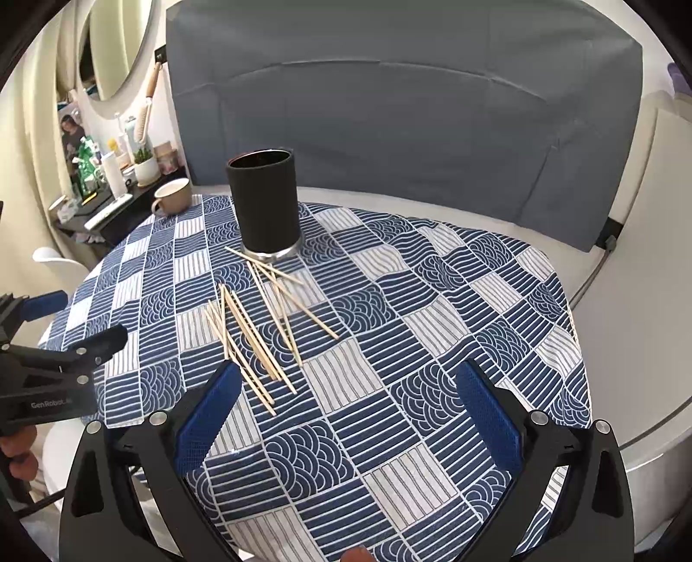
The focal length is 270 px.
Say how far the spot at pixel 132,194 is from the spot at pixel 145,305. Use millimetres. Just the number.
453
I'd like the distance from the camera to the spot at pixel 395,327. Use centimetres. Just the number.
34.1
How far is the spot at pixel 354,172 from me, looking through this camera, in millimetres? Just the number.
562
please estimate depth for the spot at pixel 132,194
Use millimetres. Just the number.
552
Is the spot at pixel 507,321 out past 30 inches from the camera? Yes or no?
No.
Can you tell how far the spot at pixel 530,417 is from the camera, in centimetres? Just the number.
6.4
